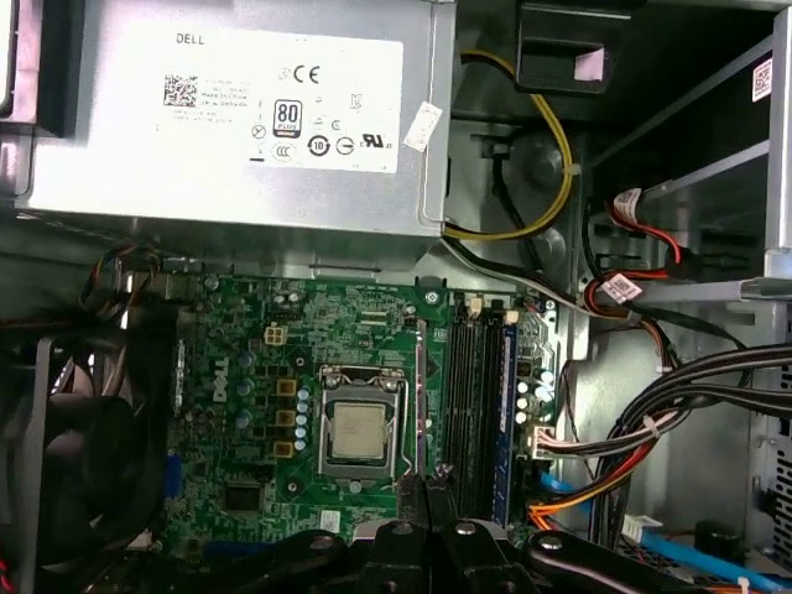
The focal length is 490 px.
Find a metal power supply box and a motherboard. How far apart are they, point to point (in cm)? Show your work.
Metal power supply box: pixel (254, 120), depth ≈ 15.6 cm
Motherboard: pixel (319, 390), depth ≈ 29.4 cm
Gap across the image ≈ 11.0 cm
Depth gap = 29.4 − 15.6 = 13.8 cm
Straight-line distance = √(gap across the image² + depth gap²) = √(11.0² + 13.8²) = 17.6 cm
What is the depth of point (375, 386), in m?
0.295
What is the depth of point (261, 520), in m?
0.294
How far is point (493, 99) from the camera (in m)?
0.281
